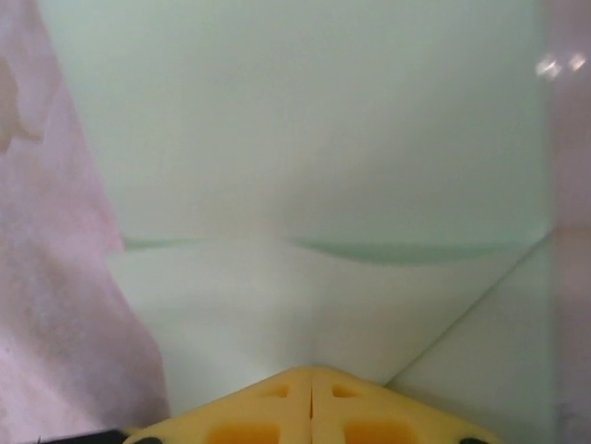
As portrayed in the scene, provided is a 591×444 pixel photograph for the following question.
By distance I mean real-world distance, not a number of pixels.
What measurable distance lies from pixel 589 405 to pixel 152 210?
0.093m

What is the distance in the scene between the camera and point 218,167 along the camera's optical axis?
92 millimetres

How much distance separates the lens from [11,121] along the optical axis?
13.6 cm

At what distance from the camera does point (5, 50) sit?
0.408 feet

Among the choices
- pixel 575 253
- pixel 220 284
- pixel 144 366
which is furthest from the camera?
pixel 144 366

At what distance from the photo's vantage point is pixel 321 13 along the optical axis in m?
0.068

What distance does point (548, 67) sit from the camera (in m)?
0.053

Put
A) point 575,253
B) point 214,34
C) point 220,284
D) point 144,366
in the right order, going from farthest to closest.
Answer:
point 144,366, point 220,284, point 214,34, point 575,253

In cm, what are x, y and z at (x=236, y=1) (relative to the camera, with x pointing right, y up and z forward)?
(-1.0, 3.7, 7.7)

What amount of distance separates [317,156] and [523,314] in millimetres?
40

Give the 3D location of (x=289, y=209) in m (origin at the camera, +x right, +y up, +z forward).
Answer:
(-0.001, 0.002, 0.085)

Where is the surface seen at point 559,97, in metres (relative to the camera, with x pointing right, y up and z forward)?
(0.032, 0.015, 0.054)

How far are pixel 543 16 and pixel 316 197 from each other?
4.3 centimetres

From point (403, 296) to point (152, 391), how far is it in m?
0.097

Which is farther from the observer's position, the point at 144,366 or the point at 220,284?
the point at 144,366

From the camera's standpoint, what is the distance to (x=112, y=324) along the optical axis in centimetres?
14.2

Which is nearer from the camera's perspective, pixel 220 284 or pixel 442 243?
pixel 442 243

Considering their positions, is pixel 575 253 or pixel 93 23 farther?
pixel 93 23

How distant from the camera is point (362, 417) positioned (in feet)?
0.229

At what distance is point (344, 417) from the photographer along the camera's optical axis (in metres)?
0.069

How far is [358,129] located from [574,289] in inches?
1.50

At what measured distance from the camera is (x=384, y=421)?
2.75 inches
